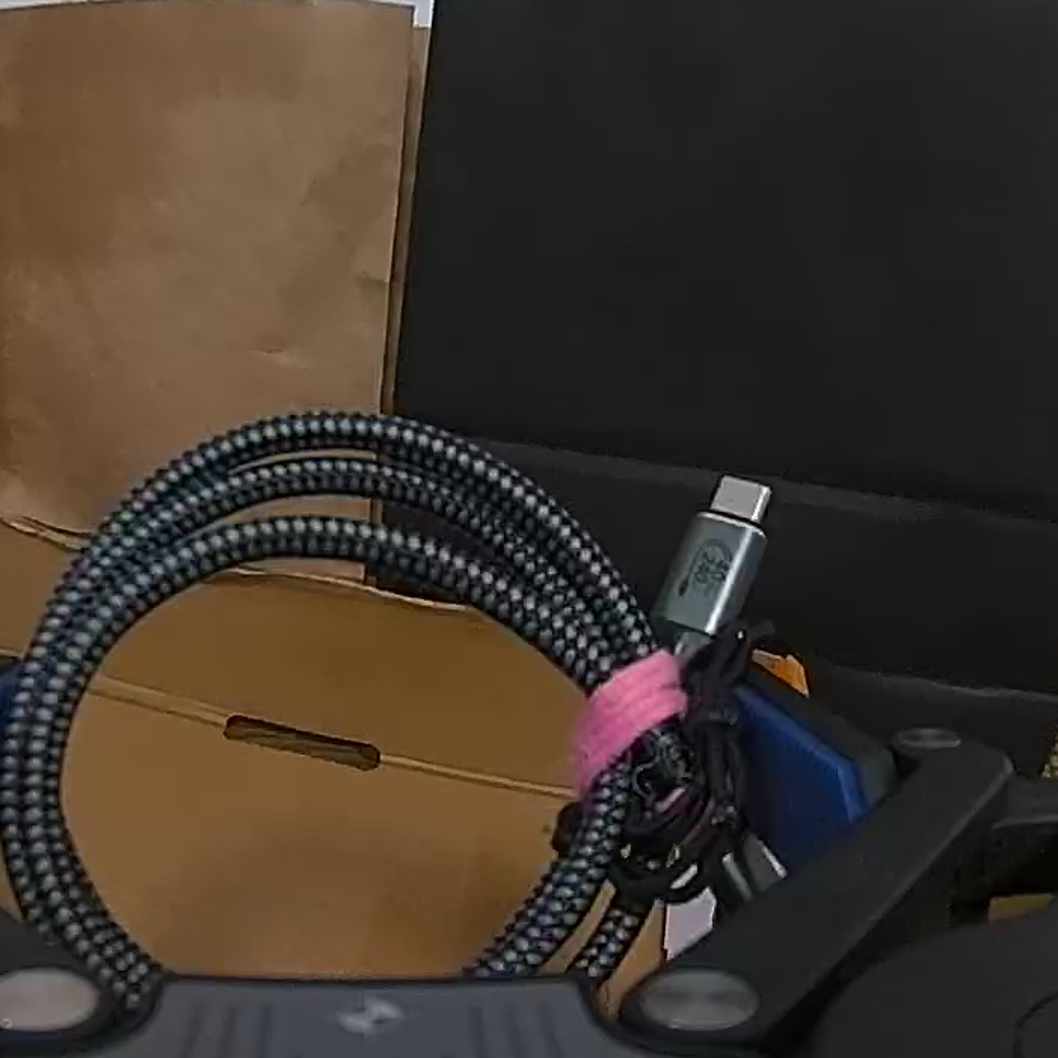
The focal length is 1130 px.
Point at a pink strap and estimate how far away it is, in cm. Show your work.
Position in the image: (643, 696)
Edges: (573, 755), (680, 666)
Apparent size = √((680 - 573)² + (755 - 666)²) = 139 px
Actual size ≈ 1.7 cm
Distance from the camera = focal length · actual size / apparent size = 1130 · 1.7 / 139 = 13.8 cm
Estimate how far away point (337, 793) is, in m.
0.375
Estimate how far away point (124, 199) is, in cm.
42.8
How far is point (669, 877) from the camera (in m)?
0.117
